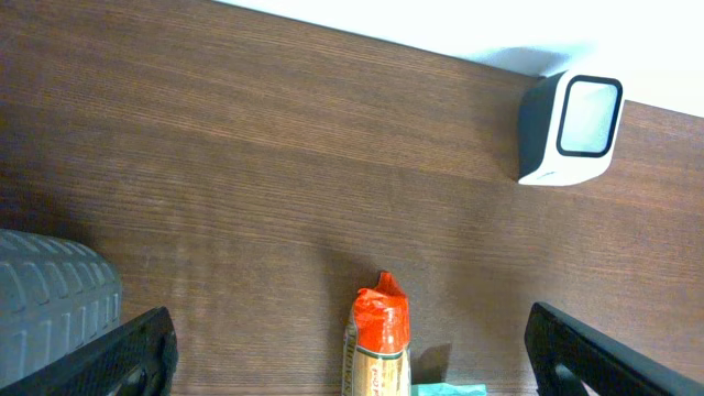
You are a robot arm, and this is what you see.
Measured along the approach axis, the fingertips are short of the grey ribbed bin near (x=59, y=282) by 112 mm.
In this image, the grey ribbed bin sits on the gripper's left.
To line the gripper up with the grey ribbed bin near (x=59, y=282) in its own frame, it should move 192 mm to the left and 79 mm down.
